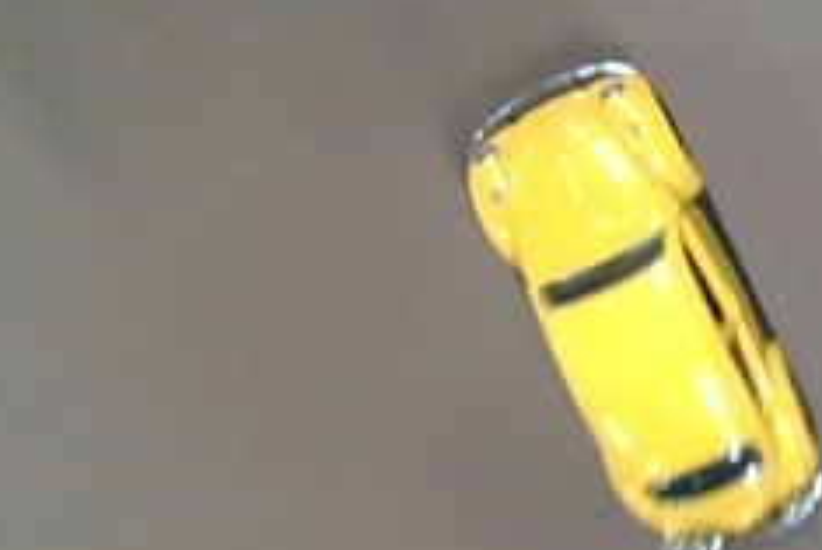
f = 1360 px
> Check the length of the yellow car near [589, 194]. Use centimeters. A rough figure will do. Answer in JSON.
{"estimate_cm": 11}
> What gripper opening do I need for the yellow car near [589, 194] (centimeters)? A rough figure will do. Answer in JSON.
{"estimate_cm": 4}
